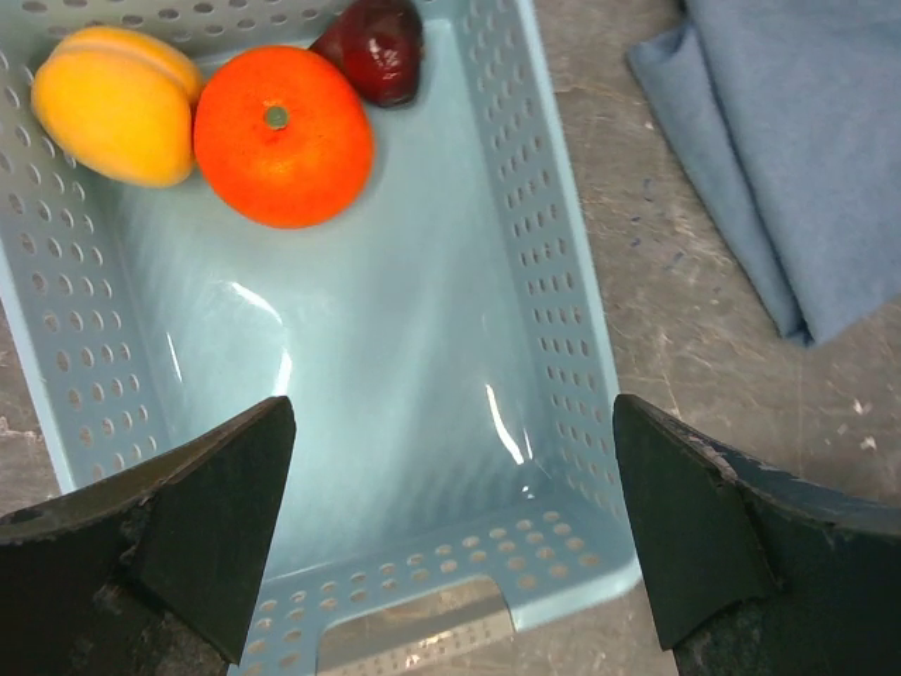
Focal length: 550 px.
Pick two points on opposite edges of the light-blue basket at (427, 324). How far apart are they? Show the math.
True size ≈ 20.8 cm
Edge pixels: (24, 364), (589, 249)
Size in pixels = √((589 − 24)² + (364 − 249)²) = 577 px
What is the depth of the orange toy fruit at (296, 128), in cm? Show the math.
True size ≈ 7.2 cm
Edge pixels: (212, 185), (354, 90)
Size in pixels = √((354 − 212)² + (185 − 90)²) = 171 px
Depth = focal length × true size / size in pixels = 550 × 7.2 / 171 = 23.2 cm
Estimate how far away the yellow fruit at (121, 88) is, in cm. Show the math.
True size ≈ 5.7 cm
Edge pixels: (101, 172), (135, 33)
Size in pixels = √((135 − 101)² + (172 − 33)²) = 143 px
Depth = focal length × true size / size in pixels = 550 × 5.7 / 143 = 21.9 cm
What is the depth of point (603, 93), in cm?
30.5
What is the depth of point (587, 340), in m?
0.228
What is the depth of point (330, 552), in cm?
28.7
